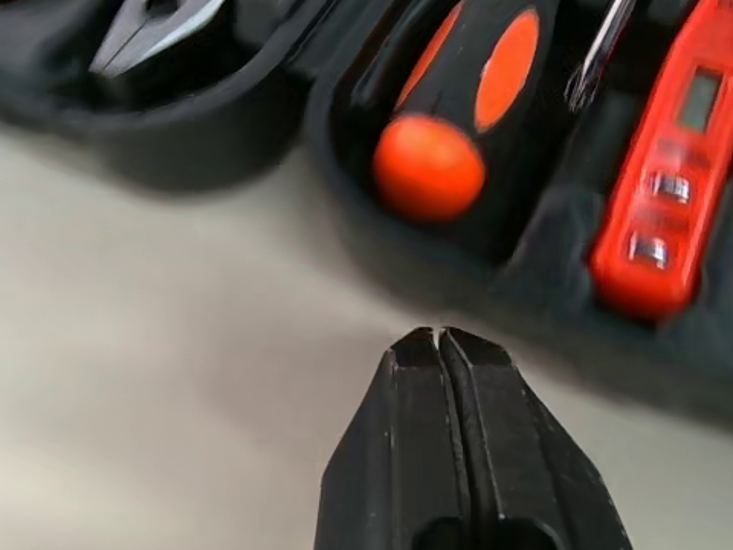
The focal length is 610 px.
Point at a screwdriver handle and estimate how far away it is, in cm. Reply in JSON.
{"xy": [466, 101], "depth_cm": 10.7}
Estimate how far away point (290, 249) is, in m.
0.122
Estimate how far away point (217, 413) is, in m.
0.109
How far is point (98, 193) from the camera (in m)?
0.129
